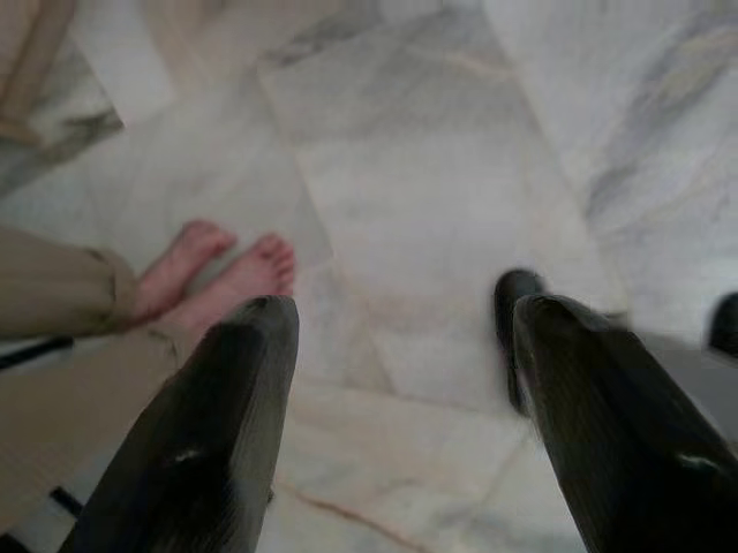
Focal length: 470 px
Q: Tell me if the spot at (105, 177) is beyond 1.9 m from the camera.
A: No.
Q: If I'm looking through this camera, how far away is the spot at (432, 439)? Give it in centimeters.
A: The camera is 65.8 cm from the spot at (432, 439).
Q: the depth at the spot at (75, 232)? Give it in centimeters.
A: 82.2 cm or so.
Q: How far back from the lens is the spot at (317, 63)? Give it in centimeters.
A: Estimated at 67.2 cm.
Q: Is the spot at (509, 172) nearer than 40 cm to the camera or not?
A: No.
